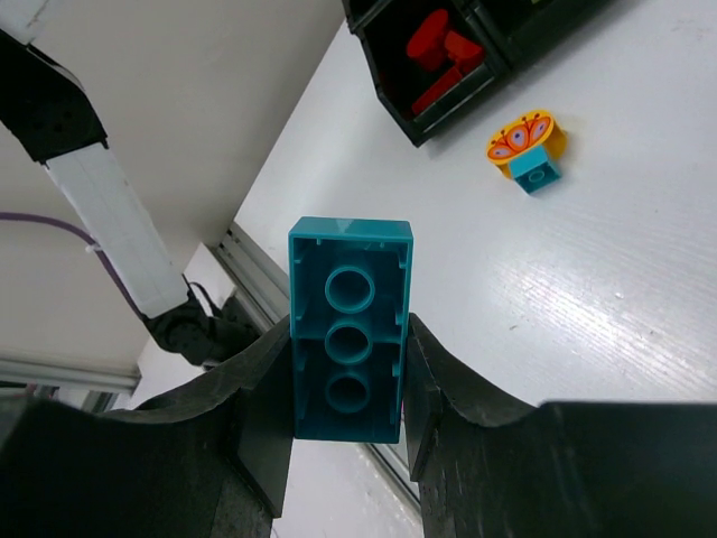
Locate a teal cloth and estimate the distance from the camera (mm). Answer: no teal cloth in this image
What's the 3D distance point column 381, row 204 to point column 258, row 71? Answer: 402 mm
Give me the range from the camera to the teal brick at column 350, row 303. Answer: 117 mm
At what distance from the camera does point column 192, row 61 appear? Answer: 694 mm
